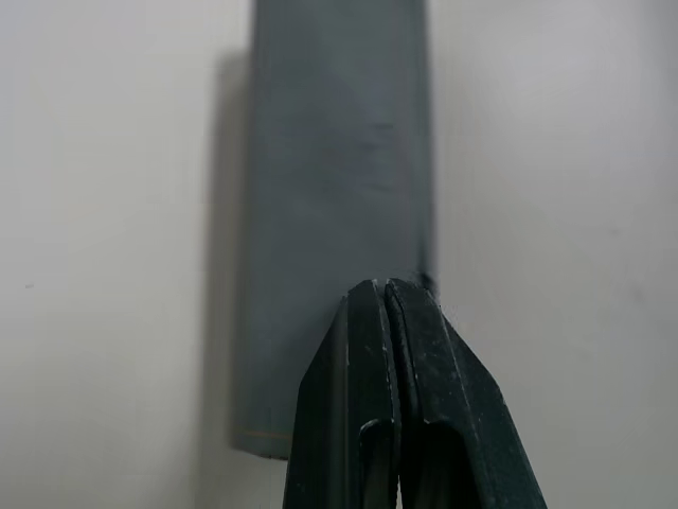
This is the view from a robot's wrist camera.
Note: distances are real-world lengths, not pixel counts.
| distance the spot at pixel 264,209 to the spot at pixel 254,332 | 3.1 cm |
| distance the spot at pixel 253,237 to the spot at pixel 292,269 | 1.4 cm |
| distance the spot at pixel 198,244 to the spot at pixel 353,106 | 6.8 cm |
